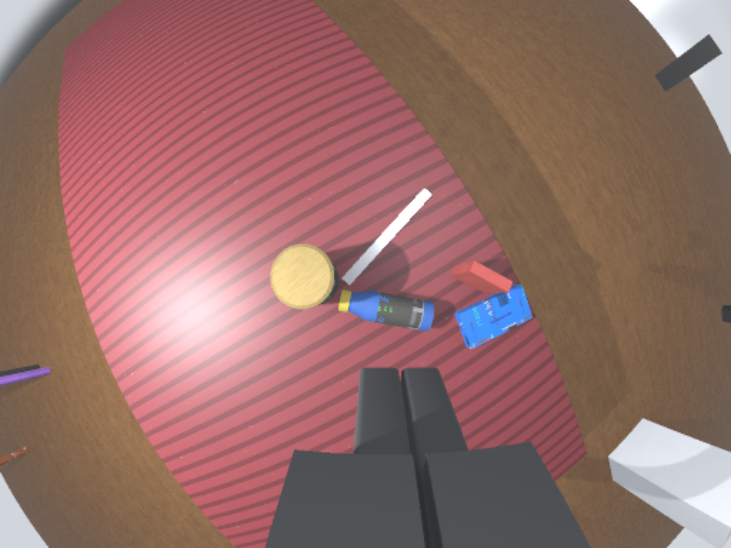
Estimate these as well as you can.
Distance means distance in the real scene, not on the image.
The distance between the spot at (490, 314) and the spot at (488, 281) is 8.0 centimetres.
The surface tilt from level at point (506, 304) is 0 deg.
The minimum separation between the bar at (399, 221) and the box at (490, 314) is 14.6 centimetres.
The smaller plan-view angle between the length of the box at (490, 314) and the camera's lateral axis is 22 deg.
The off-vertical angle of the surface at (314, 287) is 90 deg.
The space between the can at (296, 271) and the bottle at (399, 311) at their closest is 0.8 centimetres.
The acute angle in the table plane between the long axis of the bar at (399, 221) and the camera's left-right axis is 48 deg.
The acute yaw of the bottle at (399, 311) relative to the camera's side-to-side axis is 11 deg.
